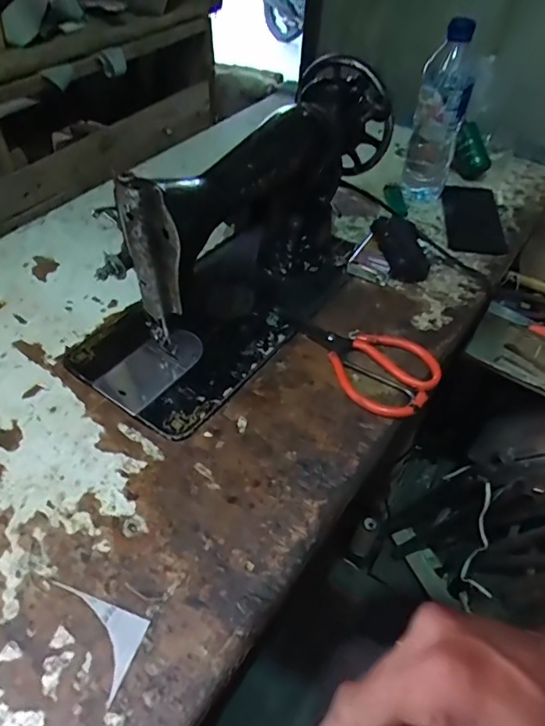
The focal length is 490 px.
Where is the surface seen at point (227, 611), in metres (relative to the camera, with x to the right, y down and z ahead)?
(-0.033, 0.181, 0.357)

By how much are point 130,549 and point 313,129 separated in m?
0.440

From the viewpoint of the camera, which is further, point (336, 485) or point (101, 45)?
point (101, 45)

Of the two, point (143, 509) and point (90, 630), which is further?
point (143, 509)

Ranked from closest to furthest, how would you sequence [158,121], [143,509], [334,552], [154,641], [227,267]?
[154,641]
[143,509]
[227,267]
[158,121]
[334,552]

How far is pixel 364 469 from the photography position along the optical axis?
1.441ft

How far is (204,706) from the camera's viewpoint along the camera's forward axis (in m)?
0.320

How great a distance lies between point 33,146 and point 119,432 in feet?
4.375

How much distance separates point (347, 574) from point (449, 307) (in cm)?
73.1

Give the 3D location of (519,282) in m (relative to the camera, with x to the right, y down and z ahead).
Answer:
(0.397, -0.128, 0.788)

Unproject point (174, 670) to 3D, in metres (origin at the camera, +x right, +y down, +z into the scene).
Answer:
(-0.066, 0.207, 0.331)

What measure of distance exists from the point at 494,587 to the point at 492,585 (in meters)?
0.012

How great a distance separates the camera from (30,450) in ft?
1.479

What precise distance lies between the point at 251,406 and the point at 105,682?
9.80 inches

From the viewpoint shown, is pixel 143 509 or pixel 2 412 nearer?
pixel 143 509

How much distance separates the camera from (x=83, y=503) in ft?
1.358

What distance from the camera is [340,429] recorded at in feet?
1.538

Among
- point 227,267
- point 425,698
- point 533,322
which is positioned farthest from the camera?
point 533,322

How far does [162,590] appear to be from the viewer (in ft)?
1.202

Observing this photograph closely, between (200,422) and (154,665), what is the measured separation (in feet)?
0.666

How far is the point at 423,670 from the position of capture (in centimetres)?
22.7

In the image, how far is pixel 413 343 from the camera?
0.537m

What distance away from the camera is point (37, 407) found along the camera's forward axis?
1.576ft
